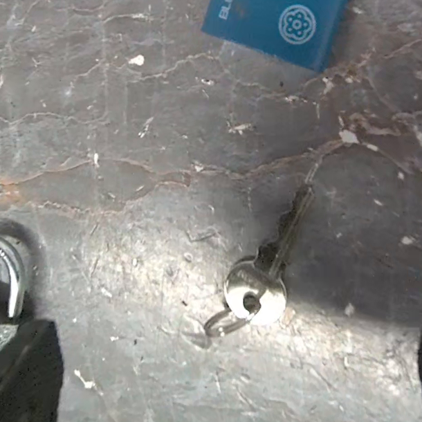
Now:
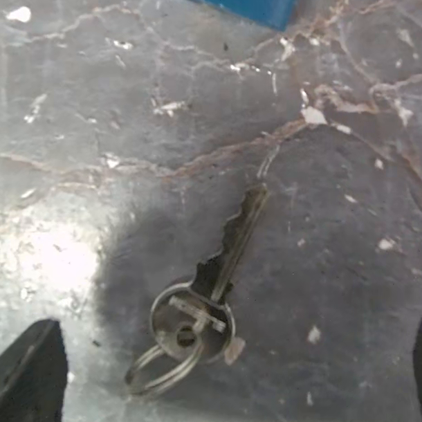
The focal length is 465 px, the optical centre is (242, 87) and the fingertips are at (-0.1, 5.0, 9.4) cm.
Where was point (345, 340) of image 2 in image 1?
[375, 316]
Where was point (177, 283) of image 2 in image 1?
[243, 261]
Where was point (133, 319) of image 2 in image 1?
[211, 286]
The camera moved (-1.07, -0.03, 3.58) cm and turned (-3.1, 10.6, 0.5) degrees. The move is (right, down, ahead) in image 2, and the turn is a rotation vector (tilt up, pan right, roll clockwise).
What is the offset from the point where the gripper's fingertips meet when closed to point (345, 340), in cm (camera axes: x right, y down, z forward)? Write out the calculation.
Same point in image 1: (375, 316)
Lens distortion: small
Without the rotation = (375, 316) rotated by (3.1, -10.6, -0.5) degrees = (285, 278)
Parallax in y = 278 - 340 = -62 px
Pixels from centre = 278 - 87 = 191 px
Depth = (focal length * move down - pixels from centre * move ahead) / parallax = (465 * (-0.03) - 191 * 3.58) / (-62) = (-13.95 - 683.78) / (-62) = -697.73 / (-62) = 11.3 cm
Right of the camera ≈ 2.5 cm
Down from the camera ≈ 5.8 cm
From the fingertips = (right, down, depth) - fingertips = (2.5, 5.8, 11.3) - (-0.1, 5.0, 9.4) = (2.6, 0.8, 1.9) cm
Between the fingers? maybe
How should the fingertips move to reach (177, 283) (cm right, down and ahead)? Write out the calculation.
Same point in image 1: (243, 261)
Lens distortion: small
Without the rotation = (243, 261) rotated by (3.1, -10.6, -0.5) degrees = (158, 236)
Parallax in y = 236 - 283 = -47 px
Pixels from centre = 236 - 87 = 149 px
Depth = (focal length * move down - pixels from centre * move ahead) / parallax = (465 * (-0.03) - 149 * 3.58) / (-47) = (-13.95 - 533.42) / (-47) = -547.37 / (-47) = 11.6 cm
Right of the camera ≈ -1.6 cm
Down from the camera ≈ 4.6 cm
From the fingertips = (right, down, depth) - fingertips = (-1.6, 4.6, 11.6) - (-0.1, 5.0, 9.4) = (-1.5, -0.4, 2.2) cm
Between the fingers? no
